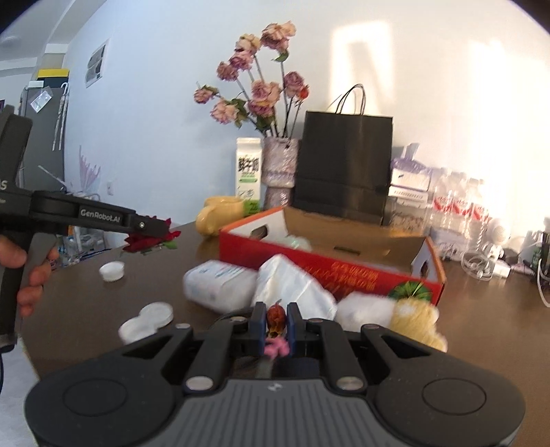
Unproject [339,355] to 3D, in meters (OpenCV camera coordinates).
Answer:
(0.019, 0.032, 0.070)

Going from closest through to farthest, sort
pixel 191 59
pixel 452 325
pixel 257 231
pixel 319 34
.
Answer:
pixel 452 325 → pixel 257 231 → pixel 319 34 → pixel 191 59

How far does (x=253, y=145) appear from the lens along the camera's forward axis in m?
0.708

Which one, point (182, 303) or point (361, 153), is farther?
point (361, 153)

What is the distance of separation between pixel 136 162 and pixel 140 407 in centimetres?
148.4

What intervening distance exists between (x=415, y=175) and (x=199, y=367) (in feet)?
2.072

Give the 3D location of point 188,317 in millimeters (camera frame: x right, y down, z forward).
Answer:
(-107, 85, 294)

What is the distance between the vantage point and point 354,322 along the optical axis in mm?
243

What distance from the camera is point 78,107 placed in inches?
59.21

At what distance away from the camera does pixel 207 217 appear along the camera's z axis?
52.9 cm

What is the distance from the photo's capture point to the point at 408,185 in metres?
0.550

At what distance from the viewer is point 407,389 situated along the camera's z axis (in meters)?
0.049

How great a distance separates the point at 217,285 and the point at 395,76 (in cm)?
75.5

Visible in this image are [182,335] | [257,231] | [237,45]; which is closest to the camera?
[182,335]

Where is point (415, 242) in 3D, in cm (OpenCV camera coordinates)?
(28.0, -1.2, 46.2)

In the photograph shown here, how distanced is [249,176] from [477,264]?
2.215ft

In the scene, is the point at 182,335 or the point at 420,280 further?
the point at 420,280

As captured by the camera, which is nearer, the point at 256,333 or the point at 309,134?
the point at 256,333

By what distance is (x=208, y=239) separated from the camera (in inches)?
21.63

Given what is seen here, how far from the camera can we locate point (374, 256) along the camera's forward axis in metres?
0.510

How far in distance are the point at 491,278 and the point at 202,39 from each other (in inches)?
53.81

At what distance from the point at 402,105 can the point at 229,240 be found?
2.100ft

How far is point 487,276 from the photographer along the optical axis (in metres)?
0.449
